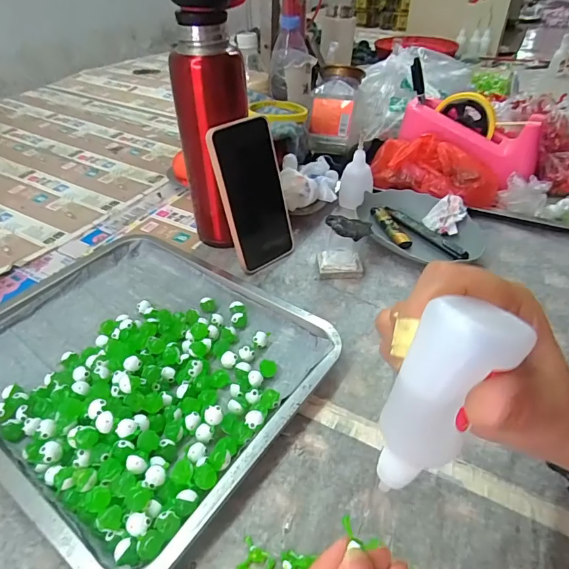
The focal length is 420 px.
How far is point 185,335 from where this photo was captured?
406mm

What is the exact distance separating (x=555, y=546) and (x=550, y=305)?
244 millimetres

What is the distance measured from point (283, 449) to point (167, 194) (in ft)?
1.445

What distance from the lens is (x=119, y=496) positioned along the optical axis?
282mm

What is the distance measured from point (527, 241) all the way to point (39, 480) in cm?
56.3

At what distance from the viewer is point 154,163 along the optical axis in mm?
721

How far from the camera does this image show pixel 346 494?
0.302m

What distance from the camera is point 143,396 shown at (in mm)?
339

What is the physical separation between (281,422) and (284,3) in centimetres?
71.8

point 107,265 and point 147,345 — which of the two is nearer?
point 147,345

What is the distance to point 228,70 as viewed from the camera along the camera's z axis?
0.421 meters

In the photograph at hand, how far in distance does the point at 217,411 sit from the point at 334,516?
11.1cm

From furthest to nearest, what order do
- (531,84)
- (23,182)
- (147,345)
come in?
(531,84) > (23,182) > (147,345)

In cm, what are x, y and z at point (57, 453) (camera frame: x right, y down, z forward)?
(-16.3, 12.1, 30.3)

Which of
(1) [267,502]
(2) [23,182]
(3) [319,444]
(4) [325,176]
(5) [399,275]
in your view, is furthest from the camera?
(2) [23,182]

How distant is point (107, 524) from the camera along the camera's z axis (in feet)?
0.872

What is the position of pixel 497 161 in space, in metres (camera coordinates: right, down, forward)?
(0.292, -0.169, 0.578)

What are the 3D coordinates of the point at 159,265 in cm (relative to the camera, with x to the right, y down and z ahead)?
(-14.7, -2.2, 49.9)

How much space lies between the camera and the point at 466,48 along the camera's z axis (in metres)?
1.170

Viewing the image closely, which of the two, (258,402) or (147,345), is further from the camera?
(147,345)

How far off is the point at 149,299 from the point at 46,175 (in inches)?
14.98

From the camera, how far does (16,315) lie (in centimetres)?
42.8

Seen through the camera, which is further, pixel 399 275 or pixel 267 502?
pixel 399 275
